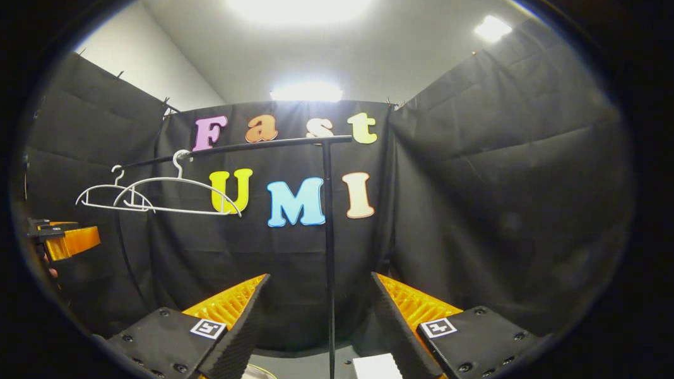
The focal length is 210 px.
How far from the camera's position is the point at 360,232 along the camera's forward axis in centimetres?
111.3

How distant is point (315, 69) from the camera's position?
2180 millimetres

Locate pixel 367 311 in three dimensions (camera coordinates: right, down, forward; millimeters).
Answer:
(219, 902, 1101)

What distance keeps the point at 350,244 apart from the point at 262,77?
2612mm

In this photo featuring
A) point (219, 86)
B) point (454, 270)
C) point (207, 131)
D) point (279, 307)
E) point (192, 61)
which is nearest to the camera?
point (454, 270)

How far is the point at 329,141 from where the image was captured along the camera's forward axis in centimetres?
44.1

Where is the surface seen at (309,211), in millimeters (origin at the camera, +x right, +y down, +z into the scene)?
(-154, 140, 1132)

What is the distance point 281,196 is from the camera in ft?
3.753

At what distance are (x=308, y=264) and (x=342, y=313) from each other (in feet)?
1.436

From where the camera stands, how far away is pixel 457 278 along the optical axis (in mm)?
666

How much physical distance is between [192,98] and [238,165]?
5.979 ft

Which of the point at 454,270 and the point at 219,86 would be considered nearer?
the point at 454,270

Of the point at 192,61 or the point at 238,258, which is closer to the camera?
the point at 238,258

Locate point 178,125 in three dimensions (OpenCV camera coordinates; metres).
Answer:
(-1.246, -0.589, 1.165)

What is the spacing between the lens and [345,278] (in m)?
1.043

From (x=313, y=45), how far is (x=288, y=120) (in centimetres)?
138.5

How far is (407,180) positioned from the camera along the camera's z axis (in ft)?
3.565

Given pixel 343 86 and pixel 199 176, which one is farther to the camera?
pixel 343 86

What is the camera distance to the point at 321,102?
1367 millimetres

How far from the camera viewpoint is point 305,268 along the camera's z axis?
1029mm

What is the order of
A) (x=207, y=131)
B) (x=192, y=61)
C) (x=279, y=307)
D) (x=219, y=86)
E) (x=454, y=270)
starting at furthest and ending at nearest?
(x=219, y=86)
(x=192, y=61)
(x=207, y=131)
(x=279, y=307)
(x=454, y=270)

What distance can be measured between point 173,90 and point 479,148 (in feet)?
9.283

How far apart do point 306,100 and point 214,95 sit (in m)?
2.061
